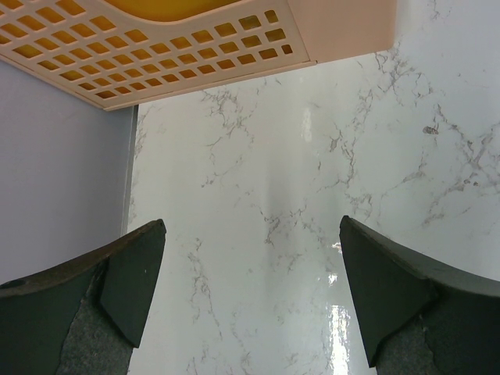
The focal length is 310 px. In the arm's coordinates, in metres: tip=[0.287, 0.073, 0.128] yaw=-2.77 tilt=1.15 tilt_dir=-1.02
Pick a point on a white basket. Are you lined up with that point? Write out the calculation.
White basket: at (115, 58)
Where the gripper would land if it went straight down: (307, 241)
Offset right in the picture: about -0.146 m
Offset up in the picture: about 0.161 m
Picture right, in the arm's axes = (cos(yaw), sin(yaw)) = (cos(-2.77), sin(-2.77)) = (-0.932, -0.363)
Picture up, in the arm's axes = (-sin(yaw), cos(yaw)) = (0.363, -0.932)
Move = offset right * picture right + offset up * picture up = -0.146 * (-0.932, -0.363) + 0.161 * (0.363, -0.932) = (0.195, -0.097) m
Target = tip + move = (0.287, 0.073) + (0.195, -0.097) = (0.482, -0.024) m
Distance to move = sqrt(0.195^2 + (-0.097)^2) = 0.218 m
Lined up (within 0.02 m)? 0.218 >= 0.02, so no
